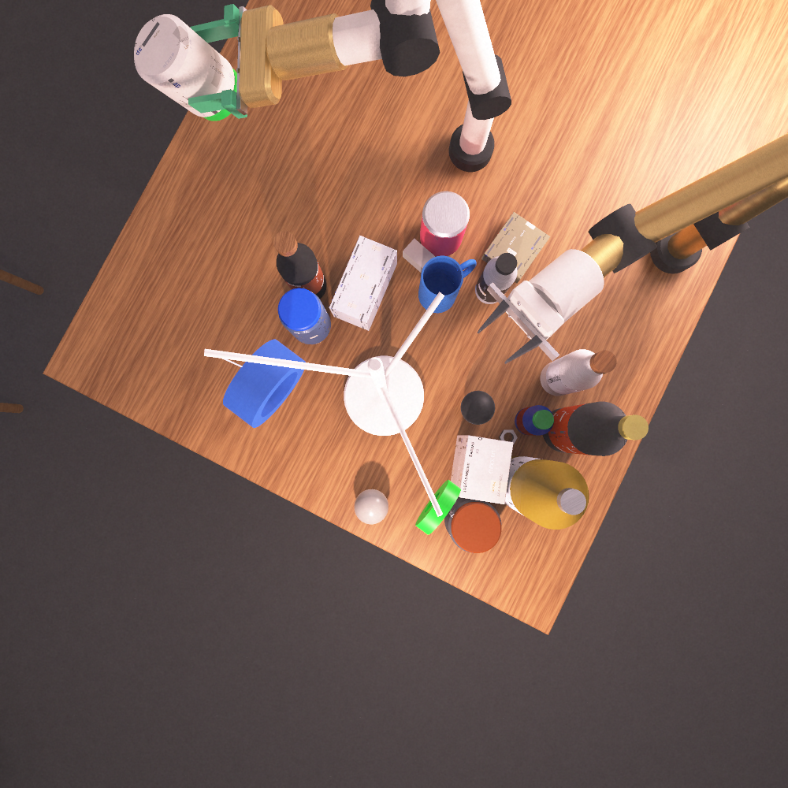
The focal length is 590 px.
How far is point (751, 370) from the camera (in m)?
1.857
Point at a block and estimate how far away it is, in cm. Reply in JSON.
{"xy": [417, 254], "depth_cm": 99.6}
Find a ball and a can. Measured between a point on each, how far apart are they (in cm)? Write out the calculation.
Ball: pixel (477, 407), depth ≈ 95.3 cm
Can: pixel (444, 223), depth ≈ 92.0 cm
Difference in the image plane ≈ 29.4 cm
Depth difference = 95.3 - 92.0 = 3.3 cm
Distance = sqrt(difference in the image plane^2 + depth difference^2) = sqrt(29.4^2 + 3.3^2) = 29.6 cm
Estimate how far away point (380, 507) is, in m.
0.946
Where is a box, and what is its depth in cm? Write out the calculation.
Location: (481, 468)
Opposite edges: (476, 499), (485, 438)
Size in the image = sqrt((485 - 476)^2 + (499 - 438)^2) = 62 px
Actual size ≈ 8.8 cm
Depth = focal length * actual size / size in the image = 590 * 8.8 / 62 = 83.7 cm
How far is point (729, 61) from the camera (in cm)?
105.3
